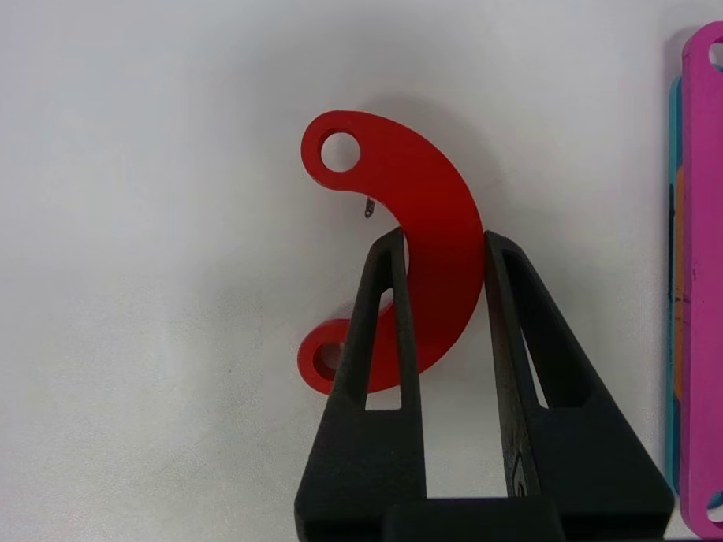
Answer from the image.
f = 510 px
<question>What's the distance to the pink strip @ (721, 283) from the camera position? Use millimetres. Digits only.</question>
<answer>117</answer>
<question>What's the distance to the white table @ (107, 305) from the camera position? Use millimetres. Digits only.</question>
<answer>142</answer>
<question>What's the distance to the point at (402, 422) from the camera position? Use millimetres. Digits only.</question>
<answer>78</answer>
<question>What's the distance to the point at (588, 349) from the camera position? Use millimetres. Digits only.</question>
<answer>131</answer>
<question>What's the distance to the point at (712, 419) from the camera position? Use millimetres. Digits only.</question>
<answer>117</answer>
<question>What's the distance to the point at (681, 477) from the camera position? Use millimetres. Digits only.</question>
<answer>121</answer>
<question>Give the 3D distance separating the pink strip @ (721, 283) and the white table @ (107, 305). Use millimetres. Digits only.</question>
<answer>158</answer>
